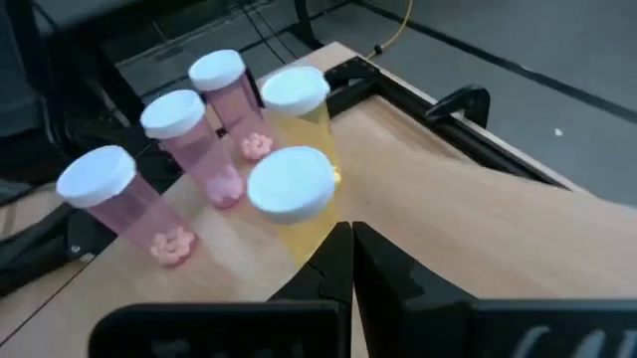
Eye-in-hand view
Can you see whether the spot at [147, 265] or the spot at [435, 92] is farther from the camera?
The spot at [435, 92].
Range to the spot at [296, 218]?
About 4 inches.
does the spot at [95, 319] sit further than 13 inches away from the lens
Nope.
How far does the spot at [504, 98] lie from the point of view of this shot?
About 64 inches.
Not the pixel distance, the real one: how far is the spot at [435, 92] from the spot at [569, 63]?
About 28 inches.
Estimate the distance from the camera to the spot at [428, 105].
About 15 inches.
